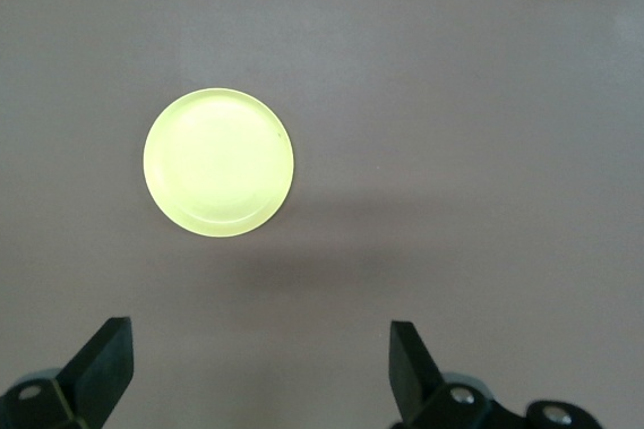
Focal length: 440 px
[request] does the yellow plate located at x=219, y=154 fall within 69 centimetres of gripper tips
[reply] Yes
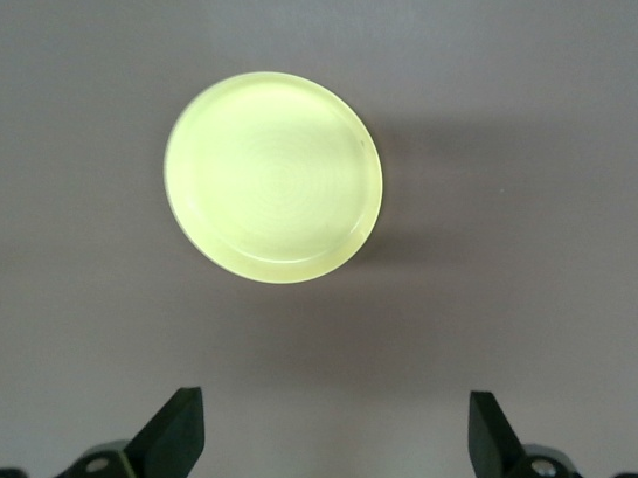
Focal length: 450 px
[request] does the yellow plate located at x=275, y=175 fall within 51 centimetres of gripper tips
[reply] Yes
